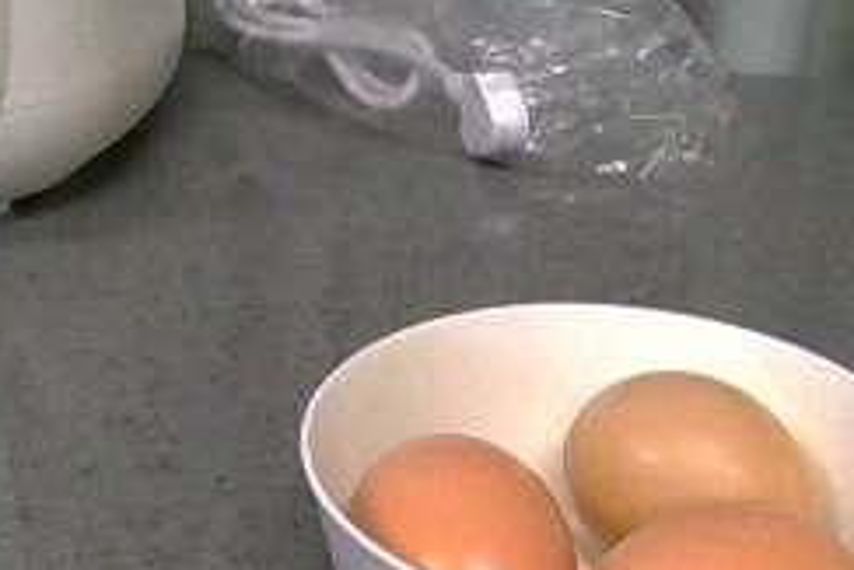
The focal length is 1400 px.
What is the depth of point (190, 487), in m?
0.33
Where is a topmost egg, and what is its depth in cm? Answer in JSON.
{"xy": [656, 442], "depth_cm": 27.6}
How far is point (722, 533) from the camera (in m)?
0.24
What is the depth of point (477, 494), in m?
0.25
